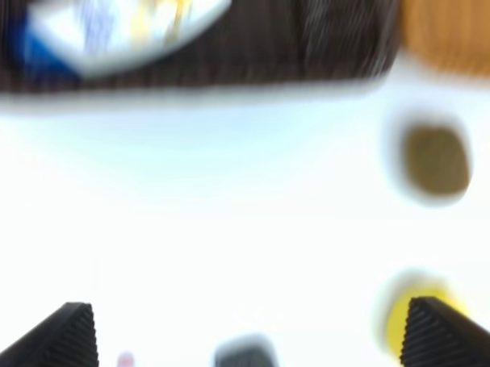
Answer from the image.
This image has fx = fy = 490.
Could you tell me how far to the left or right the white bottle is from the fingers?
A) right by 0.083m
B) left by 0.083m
B) left by 0.083m
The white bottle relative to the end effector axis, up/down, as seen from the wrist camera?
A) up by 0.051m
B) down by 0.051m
A) up by 0.051m
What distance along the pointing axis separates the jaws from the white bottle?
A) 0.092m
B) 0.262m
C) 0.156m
B) 0.262m
